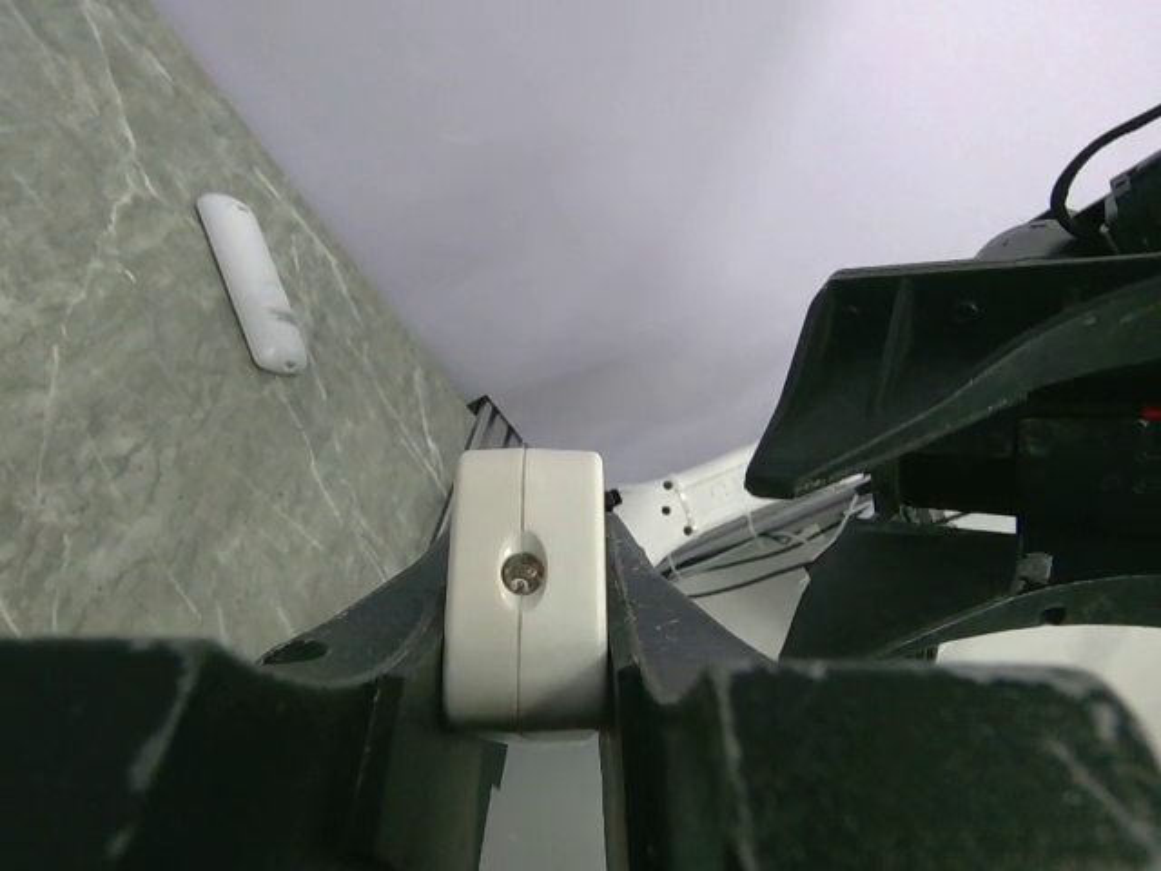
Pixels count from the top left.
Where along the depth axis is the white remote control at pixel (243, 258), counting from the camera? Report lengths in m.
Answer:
0.506 meters
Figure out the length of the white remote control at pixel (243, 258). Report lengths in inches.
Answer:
5.7 inches
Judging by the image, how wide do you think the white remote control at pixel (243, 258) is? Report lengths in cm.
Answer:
3.6 centimeters
